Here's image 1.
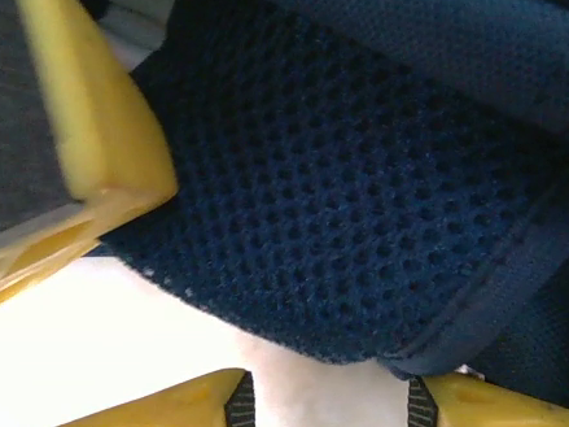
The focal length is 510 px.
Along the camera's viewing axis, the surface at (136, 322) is 5.9 inches out.
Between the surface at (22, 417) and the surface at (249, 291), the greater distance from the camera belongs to the surface at (22, 417).
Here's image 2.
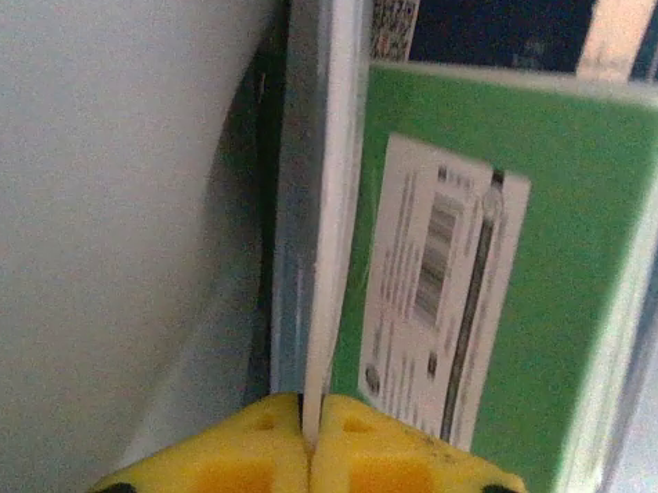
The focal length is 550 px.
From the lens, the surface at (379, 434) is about 3.0 inches away.
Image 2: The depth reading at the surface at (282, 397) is 3.5 inches.
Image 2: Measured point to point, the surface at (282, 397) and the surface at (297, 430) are 0.4 inches apart.
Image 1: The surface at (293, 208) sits 3.1 inches from the camera.
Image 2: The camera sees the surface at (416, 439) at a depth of 3.0 inches.
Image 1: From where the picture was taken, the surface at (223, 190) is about 3.3 inches away.
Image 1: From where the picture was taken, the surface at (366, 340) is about 3.0 inches away.
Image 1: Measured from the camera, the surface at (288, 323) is 3.1 inches away.
